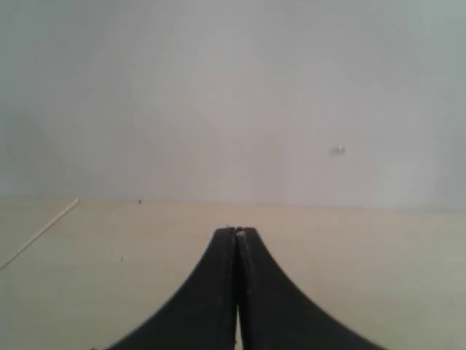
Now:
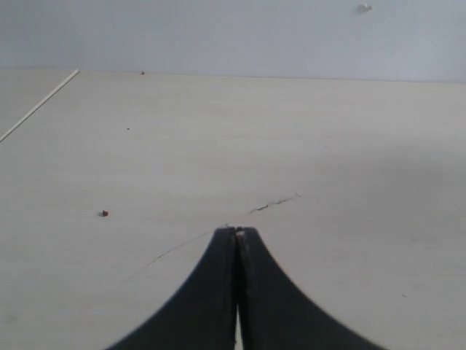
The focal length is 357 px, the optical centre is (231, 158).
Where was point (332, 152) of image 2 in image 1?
[321, 282]
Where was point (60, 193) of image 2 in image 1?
[50, 332]
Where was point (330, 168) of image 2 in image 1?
[320, 299]
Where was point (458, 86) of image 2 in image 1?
[433, 211]
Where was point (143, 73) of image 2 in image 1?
[139, 201]
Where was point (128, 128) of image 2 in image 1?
[122, 258]
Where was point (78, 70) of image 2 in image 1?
[79, 197]
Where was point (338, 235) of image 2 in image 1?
out of view
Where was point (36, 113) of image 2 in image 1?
[34, 243]
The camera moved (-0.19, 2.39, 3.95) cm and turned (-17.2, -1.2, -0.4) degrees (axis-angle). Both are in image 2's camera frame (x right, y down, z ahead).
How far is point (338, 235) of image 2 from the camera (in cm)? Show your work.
Match in image 1: out of view, so can't triangulate
Estimated depth ≈ 34.7 cm
